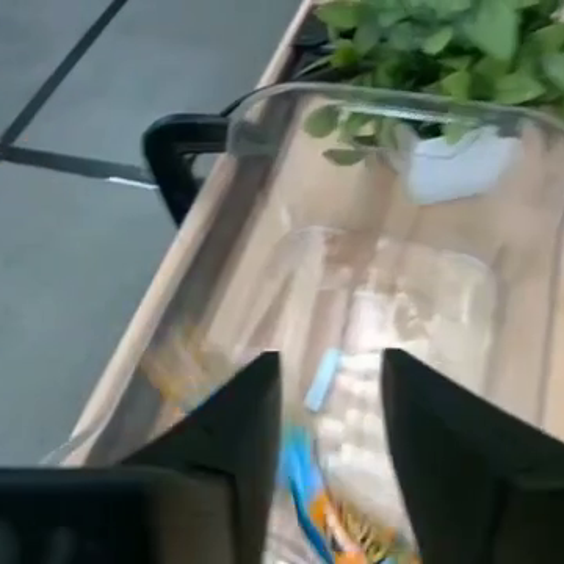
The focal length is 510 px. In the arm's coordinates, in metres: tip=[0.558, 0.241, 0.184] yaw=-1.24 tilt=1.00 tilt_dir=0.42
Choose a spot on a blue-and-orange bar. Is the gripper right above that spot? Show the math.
Blue-and-orange bar: pixel (314, 489)
Where the gripper would land: (360, 536)
Error right in the picture ~ -0.022 m
Error up in the picture ~ 0.022 m
Picture right, in the arm's axes = (cos(yaw), sin(yaw)) = (cos(-1.24), sin(-1.24)) = (0.325, -0.946)
Picture up, in the arm's axes = (-sin(yaw), cos(yaw)) = (0.946, 0.325)
Move = error right * picture right + error up * picture up = -0.022 * (0.325, -0.946) + 0.022 * (0.946, 0.325) = (0.014, 0.028) m
Goal = tip + move = (0.558, 0.241) + (0.014, 0.028) = (0.572, 0.269) m
Length of the move = sqrt(0.014**2 + 0.028**2) = 0.031 m
Lined up (within 0.02 m)? 0.031 >= 0.02, so no
